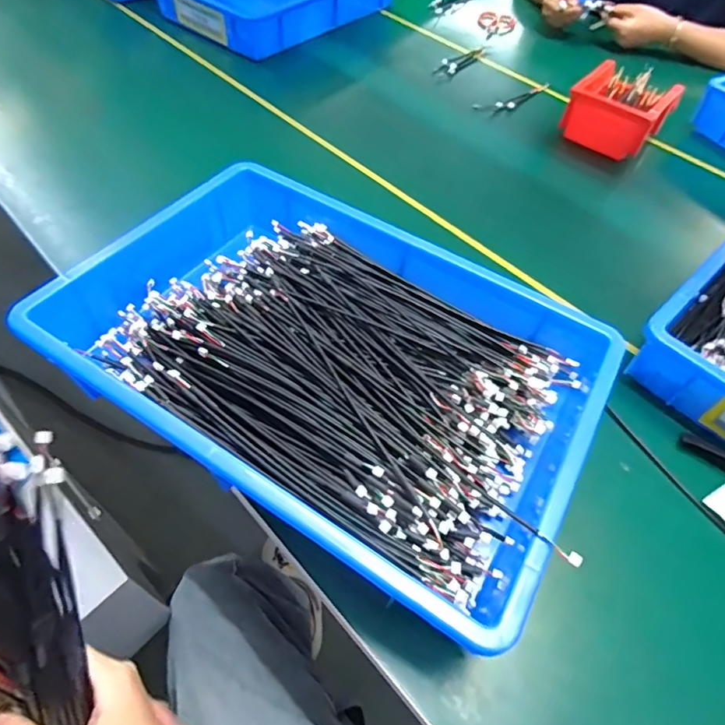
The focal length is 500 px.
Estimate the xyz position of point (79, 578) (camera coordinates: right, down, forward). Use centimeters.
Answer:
(-24.5, 18.7, 43.9)

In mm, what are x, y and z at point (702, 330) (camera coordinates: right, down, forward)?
(347, -33, 506)

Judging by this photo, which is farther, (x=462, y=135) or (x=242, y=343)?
(x=462, y=135)

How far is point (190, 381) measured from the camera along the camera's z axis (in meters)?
0.40

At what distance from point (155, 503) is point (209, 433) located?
3.195 feet

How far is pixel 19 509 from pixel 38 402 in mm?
1428

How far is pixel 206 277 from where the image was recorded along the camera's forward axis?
0.49 metres

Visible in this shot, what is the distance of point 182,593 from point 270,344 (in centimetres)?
38.3

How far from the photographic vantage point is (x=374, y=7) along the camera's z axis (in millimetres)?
963

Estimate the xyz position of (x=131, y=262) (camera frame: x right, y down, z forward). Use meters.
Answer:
(-0.224, -0.097, 0.480)

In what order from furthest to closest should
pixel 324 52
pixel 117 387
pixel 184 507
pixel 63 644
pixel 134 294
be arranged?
pixel 184 507 → pixel 324 52 → pixel 134 294 → pixel 117 387 → pixel 63 644

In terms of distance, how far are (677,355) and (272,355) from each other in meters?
0.36

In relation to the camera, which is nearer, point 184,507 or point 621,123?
point 621,123

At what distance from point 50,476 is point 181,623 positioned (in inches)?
17.59

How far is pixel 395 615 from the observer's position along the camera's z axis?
1.167 ft

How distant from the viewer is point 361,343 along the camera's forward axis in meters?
0.44

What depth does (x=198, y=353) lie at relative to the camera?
415 mm

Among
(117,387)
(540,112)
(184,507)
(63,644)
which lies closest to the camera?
(63,644)

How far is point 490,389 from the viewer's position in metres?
0.41

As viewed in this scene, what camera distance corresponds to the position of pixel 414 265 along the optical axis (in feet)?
1.66

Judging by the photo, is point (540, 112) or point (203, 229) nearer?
point (203, 229)

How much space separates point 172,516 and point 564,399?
1.07 meters

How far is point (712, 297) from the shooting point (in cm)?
53.4
